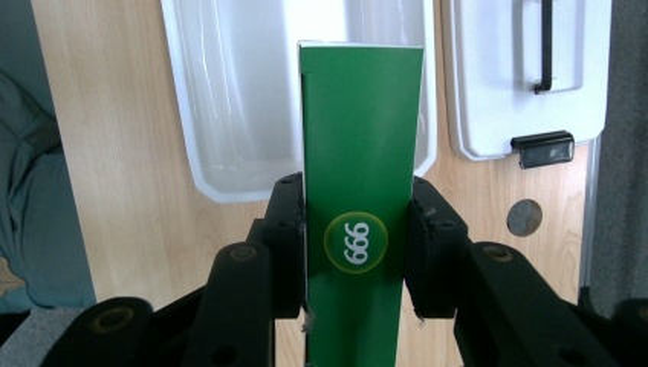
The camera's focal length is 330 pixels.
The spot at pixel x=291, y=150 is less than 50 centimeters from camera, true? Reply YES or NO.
YES

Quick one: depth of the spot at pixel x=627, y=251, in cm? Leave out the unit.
121.1

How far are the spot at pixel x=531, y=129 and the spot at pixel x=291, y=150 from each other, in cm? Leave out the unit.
26.6

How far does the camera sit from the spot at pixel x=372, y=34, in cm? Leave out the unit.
33.6

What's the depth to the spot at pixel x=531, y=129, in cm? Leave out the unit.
36.5

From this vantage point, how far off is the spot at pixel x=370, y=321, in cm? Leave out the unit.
10.0

